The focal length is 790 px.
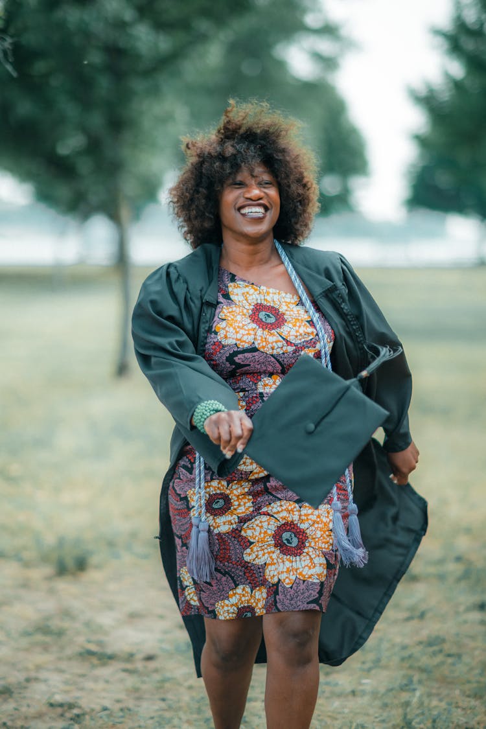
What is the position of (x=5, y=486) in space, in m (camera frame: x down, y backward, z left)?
(1.03, -6.70, 2.01)

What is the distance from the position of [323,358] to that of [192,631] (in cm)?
122

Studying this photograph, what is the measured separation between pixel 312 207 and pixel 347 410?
3.49 ft

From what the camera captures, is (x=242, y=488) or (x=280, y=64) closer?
(x=242, y=488)

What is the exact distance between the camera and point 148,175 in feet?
43.9

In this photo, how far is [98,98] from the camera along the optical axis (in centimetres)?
995

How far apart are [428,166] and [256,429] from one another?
5778cm

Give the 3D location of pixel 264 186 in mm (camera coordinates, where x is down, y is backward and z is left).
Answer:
(-666, -2965, -79)

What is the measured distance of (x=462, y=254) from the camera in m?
71.1

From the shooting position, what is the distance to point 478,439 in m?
8.41

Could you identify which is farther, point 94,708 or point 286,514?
point 94,708

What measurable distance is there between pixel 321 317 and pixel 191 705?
1843mm

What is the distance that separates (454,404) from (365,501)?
291 inches

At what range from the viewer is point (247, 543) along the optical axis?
2.62m

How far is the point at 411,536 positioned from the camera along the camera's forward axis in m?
3.12

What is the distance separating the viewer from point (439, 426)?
8.98 metres

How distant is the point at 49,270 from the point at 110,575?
142ft

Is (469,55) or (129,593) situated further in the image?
(469,55)

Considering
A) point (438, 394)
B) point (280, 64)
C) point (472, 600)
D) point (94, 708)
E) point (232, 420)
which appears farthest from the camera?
point (280, 64)

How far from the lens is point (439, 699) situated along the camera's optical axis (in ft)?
11.3

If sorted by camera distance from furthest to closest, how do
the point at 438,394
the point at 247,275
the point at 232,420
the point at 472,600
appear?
the point at 438,394, the point at 472,600, the point at 247,275, the point at 232,420

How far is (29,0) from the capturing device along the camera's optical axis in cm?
628

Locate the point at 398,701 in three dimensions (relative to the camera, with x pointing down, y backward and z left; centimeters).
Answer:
(147, -344, -68)
